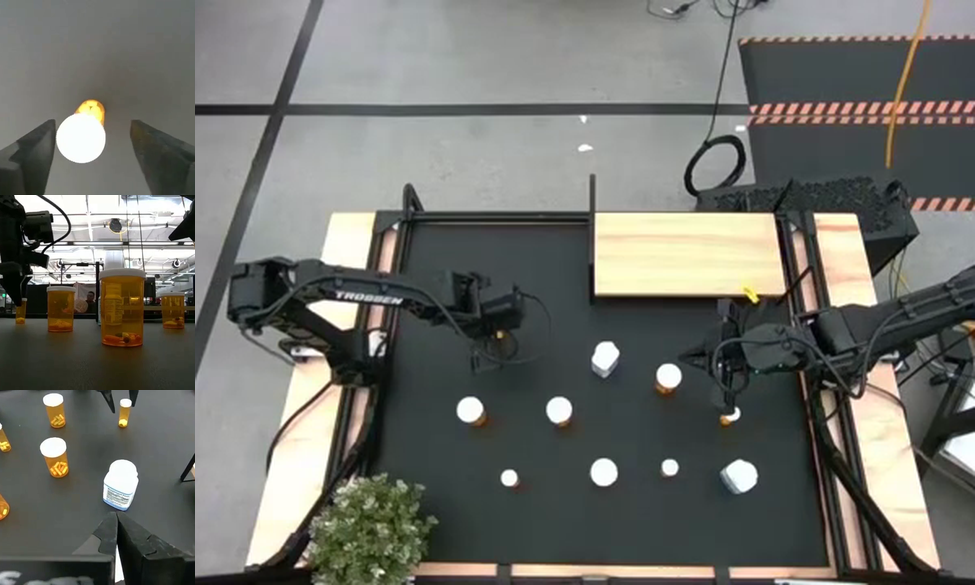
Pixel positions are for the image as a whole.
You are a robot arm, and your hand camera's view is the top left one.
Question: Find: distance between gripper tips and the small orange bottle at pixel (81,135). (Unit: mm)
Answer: 15

